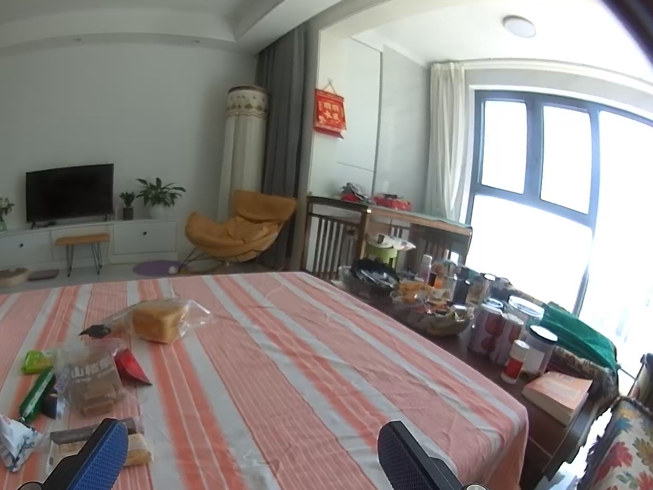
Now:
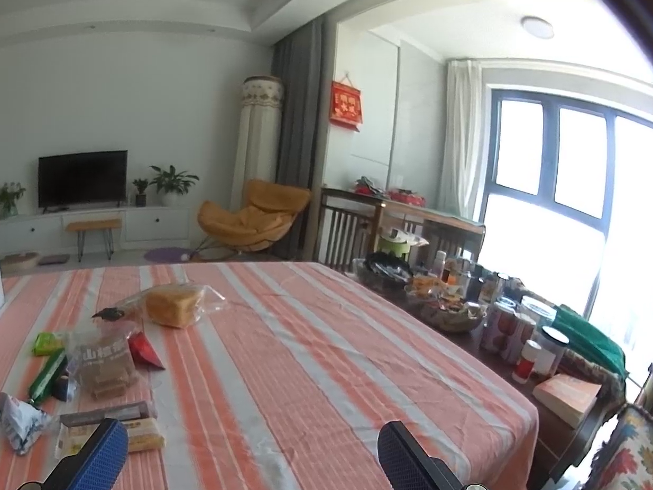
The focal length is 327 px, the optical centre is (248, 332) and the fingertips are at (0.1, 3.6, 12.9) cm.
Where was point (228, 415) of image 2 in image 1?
[214, 429]
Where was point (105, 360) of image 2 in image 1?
[93, 377]
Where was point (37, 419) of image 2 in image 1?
[29, 437]
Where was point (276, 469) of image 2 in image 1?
[262, 480]
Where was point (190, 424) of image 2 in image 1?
[177, 438]
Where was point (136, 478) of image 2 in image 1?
out of view
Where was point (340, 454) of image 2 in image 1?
[326, 464]
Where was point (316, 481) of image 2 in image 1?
out of view
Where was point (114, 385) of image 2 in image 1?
[102, 402]
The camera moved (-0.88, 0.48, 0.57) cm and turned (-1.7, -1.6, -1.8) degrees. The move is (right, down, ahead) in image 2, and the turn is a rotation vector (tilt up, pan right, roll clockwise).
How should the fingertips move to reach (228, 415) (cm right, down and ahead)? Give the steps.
In image 1: (214, 429)
Lens distortion: small
Without the rotation = (214, 429) rotated by (1.7, 1.6, 1.8) degrees = (221, 417)
Parallax in x = 221 - 228 = -7 px, too small to triangulate
Depth ~ 32.0 cm
Right of the camera ~ -2.1 cm
Down from the camera ~ 8.4 cm
From the fingertips = (right, down, depth) - fingertips = (-2.1, 8.4, 32.0) - (0.1, 3.6, 12.9) = (-2.2, 4.8, 19.1) cm
Would the fingertips close on that exact spot? no
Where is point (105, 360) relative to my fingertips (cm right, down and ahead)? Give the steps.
In image 1: (93, 377)
Lens distortion: too large to triangulate
Depth ~ 34.2 cm
Right of the camera ~ -16.1 cm
Down from the camera ~ 3.1 cm
From the fingertips = (right, down, depth) - fingertips = (-16.1, 3.1, 34.2) - (0.1, 3.6, 12.9) = (-16.2, -0.5, 21.3) cm
Would the fingertips close on that exact spot? no
